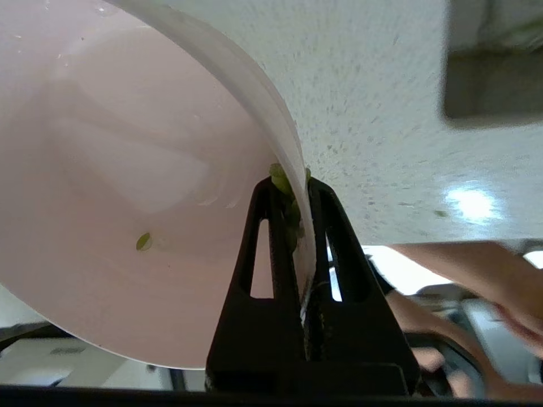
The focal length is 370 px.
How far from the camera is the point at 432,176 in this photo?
292 millimetres

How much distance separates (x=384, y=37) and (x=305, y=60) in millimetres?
56

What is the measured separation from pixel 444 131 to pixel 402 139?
30mm

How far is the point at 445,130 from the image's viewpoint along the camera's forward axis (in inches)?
10.90

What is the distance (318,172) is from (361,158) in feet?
0.117

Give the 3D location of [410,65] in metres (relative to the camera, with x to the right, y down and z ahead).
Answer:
(0.099, -0.098, 0.261)

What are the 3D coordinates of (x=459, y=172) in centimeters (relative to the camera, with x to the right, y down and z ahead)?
(14.7, -2.5, 28.8)

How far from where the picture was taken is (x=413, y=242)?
12.61 inches

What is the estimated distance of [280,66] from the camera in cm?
27.0

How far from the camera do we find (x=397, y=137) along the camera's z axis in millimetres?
283

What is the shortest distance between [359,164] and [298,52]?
0.319 ft

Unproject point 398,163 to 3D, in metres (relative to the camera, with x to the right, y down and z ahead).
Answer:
(0.100, -0.032, 0.291)

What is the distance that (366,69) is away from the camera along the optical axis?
0.265 m

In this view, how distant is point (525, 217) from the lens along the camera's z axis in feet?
0.978

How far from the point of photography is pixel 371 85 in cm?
26.9

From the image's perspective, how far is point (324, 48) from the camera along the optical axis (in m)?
0.262

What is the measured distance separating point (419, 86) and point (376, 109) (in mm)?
33
